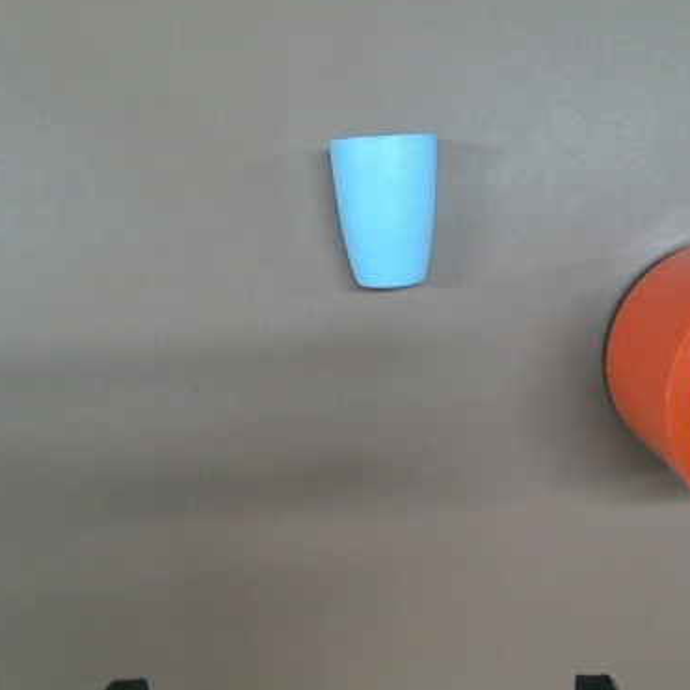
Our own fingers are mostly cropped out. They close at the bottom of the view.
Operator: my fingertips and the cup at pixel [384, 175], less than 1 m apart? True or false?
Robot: true
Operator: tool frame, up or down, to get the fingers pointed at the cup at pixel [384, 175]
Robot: up
